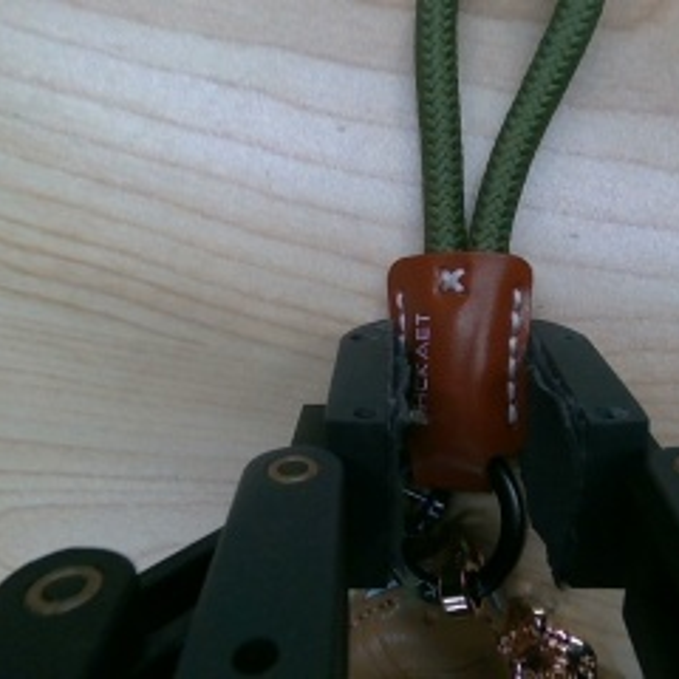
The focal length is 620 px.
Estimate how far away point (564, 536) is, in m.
0.078
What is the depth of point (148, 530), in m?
0.114
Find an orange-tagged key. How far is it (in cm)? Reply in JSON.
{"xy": [456, 289], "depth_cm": 8.6}
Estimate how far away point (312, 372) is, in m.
0.113
